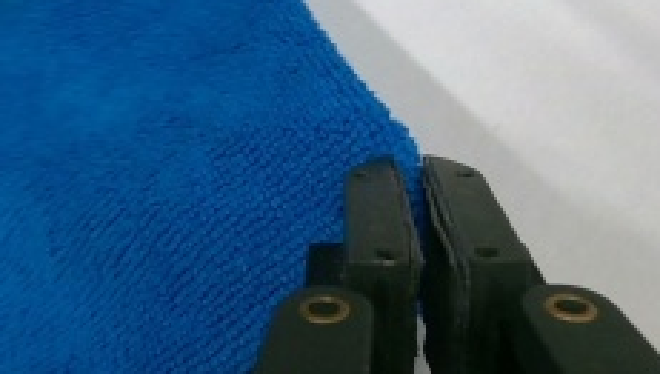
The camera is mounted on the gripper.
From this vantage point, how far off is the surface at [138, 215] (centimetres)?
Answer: The surface at [138, 215] sits 13.8 centimetres from the camera.
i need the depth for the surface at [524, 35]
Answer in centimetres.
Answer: From the viewpoint of this photo, the surface at [524, 35] is 16.2 centimetres away.
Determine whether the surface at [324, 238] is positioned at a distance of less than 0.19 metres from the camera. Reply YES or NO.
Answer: YES
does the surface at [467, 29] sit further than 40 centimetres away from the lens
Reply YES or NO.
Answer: NO
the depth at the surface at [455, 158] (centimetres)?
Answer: In this image, the depth of the surface at [455, 158] is roughly 15.0 centimetres.
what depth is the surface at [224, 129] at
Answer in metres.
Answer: The camera sees the surface at [224, 129] at a depth of 0.149 metres.
